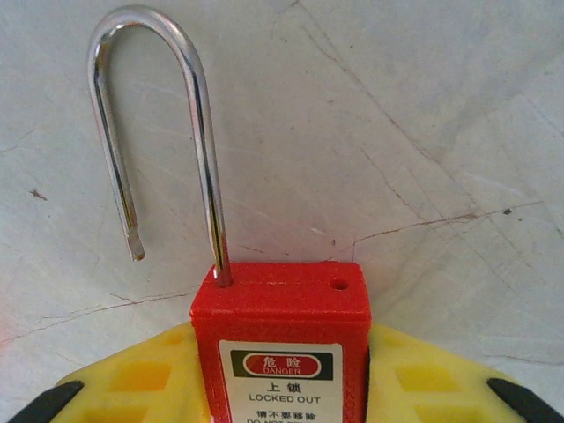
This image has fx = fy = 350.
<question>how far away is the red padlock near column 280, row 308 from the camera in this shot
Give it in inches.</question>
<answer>about 2.8in</answer>
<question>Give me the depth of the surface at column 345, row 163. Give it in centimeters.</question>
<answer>about 7.7cm</answer>
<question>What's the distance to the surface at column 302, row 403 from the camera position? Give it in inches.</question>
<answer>about 3.1in</answer>
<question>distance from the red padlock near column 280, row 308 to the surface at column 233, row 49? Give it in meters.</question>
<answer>about 0.054m</answer>
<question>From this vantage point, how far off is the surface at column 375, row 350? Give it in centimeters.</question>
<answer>about 7.4cm</answer>
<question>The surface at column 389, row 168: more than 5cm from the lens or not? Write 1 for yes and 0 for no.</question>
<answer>1</answer>
